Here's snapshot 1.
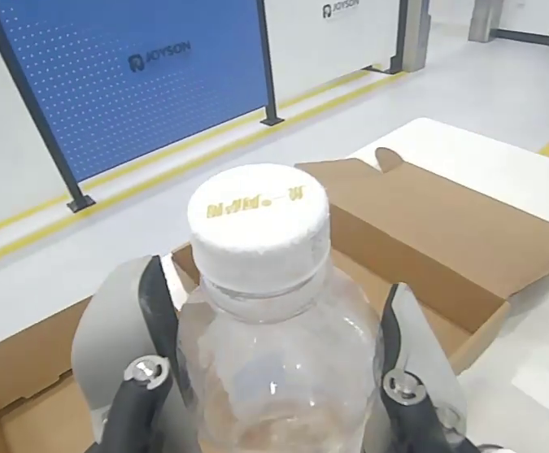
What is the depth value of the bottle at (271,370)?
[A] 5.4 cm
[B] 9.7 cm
[B] 9.7 cm

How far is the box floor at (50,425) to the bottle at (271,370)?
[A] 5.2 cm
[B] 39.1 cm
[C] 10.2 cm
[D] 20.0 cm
[B] 39.1 cm

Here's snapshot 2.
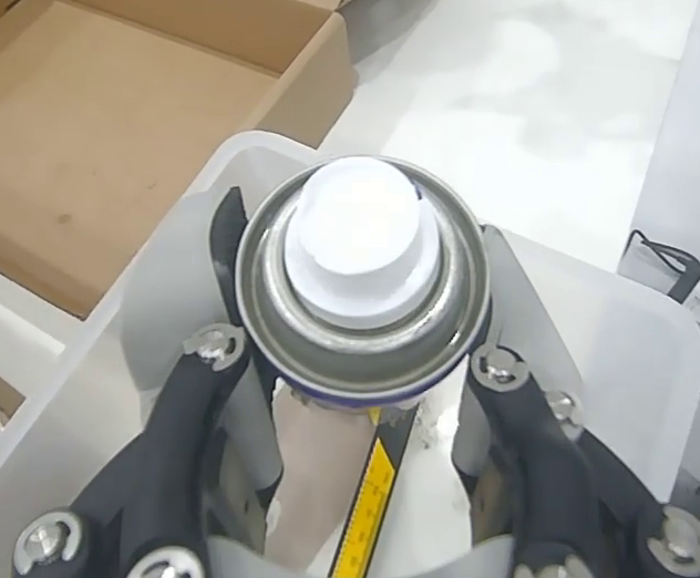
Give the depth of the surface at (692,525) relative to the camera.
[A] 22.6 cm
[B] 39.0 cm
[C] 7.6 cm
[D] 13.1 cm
[C] 7.6 cm

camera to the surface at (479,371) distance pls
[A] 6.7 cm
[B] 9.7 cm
[B] 9.7 cm

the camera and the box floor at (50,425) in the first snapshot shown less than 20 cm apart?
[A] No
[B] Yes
[A] No

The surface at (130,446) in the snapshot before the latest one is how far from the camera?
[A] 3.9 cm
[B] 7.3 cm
[B] 7.3 cm

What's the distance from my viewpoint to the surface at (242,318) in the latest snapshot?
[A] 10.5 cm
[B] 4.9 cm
[A] 10.5 cm

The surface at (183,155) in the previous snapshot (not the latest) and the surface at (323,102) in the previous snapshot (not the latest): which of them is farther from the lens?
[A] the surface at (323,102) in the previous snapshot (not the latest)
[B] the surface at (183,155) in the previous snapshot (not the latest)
[A] the surface at (323,102) in the previous snapshot (not the latest)

